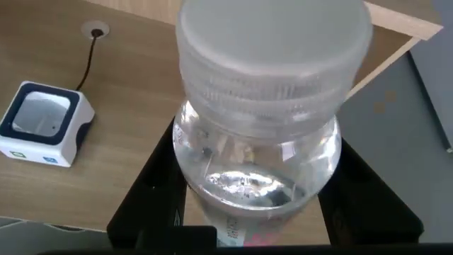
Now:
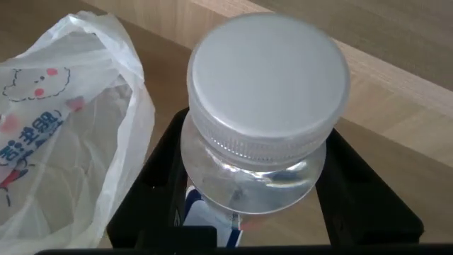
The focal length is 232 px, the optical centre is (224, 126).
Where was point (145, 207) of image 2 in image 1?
on the gripper
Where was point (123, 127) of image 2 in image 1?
out of view
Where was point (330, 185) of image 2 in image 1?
on the gripper
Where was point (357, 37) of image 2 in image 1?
out of view
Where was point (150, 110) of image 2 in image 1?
out of view
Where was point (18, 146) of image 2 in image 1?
out of view
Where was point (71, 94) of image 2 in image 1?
out of view
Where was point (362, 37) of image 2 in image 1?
out of view
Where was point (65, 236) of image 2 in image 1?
out of view
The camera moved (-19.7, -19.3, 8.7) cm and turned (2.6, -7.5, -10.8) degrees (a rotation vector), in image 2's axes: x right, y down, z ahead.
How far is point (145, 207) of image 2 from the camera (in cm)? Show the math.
In image 1: it moves with the camera, so can't triangulate
Depth ~ 7.3 cm
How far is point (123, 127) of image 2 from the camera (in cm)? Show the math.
In image 1: out of view, so can't triangulate
Depth ~ 30.3 cm
